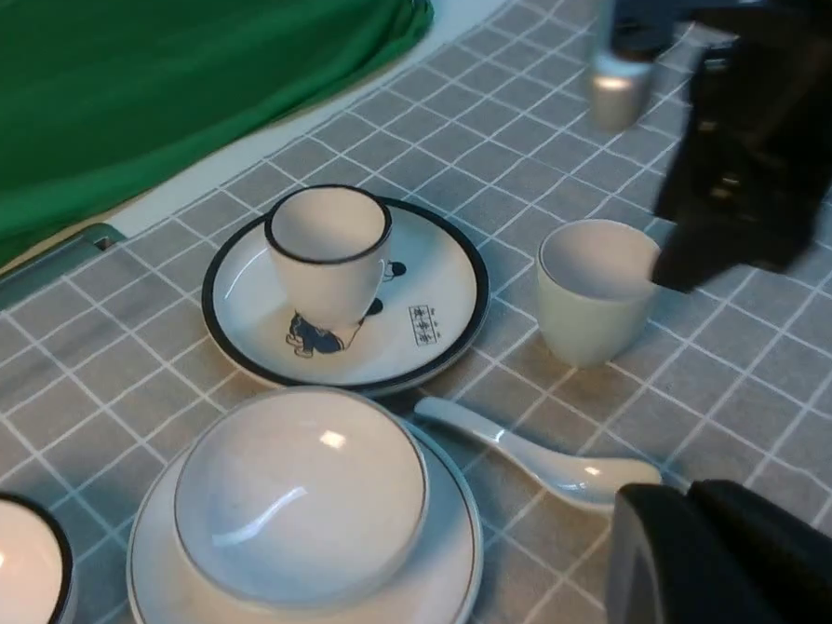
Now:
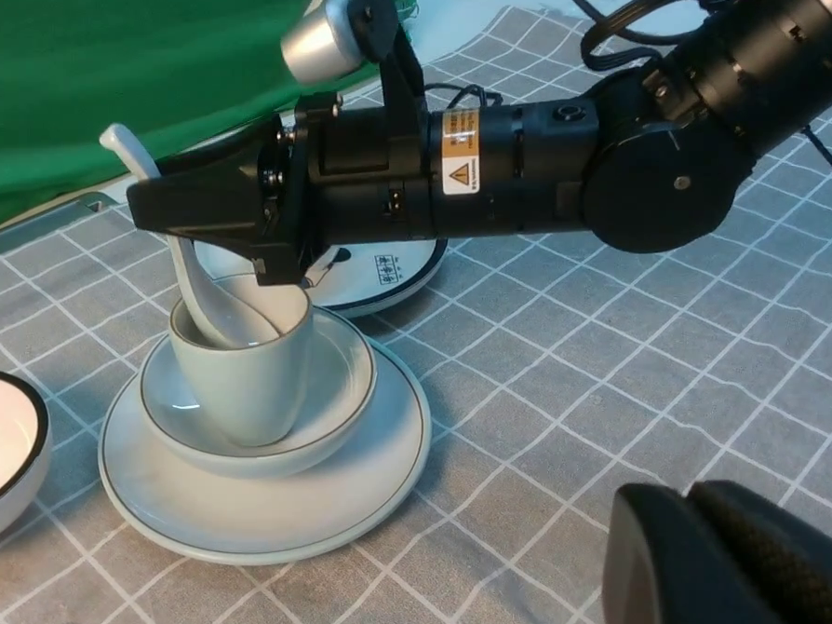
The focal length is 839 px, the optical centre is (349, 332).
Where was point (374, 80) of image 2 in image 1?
[401, 59]
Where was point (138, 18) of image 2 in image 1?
[138, 31]
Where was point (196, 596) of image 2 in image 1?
out of view
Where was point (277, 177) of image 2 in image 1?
moved
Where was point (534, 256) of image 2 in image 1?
hidden
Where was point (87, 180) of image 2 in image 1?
[91, 211]
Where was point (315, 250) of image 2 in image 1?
moved
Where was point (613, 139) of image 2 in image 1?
moved
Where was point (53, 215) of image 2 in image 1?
[57, 256]
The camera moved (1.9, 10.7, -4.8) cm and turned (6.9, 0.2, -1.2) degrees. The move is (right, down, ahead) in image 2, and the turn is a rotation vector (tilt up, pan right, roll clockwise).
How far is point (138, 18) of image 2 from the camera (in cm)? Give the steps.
Match in image 1: (138, 31)
Lens distortion: small
Without the rotation = (138, 31) rotated by (-6.9, -0.2, 1.2) degrees = (147, 136)
Shift in y = 136 - 18 = 118 px
Pixels from centre = 136 - 332 = -196 px
Depth = (focal length * move down - pixels from centre * move ahead) / shift = (839 * 10.7 - (-196) * (-4.8)) / 118 = (8977.3 - 940.8) / 118 = 8036.5 / 118 = 68.1 cm
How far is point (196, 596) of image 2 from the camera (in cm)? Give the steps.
Match in image 1: out of view, so can't triangulate
Depth by eye ≈ 40.1 cm
